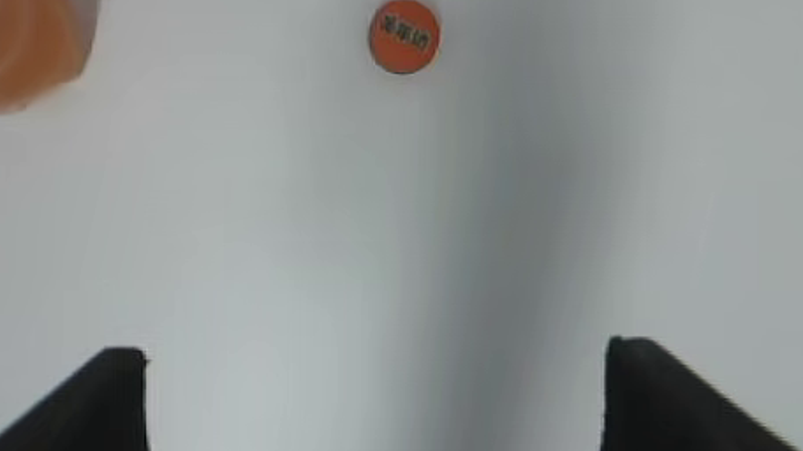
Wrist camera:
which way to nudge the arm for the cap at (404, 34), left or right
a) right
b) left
a
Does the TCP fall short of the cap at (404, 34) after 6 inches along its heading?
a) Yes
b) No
a
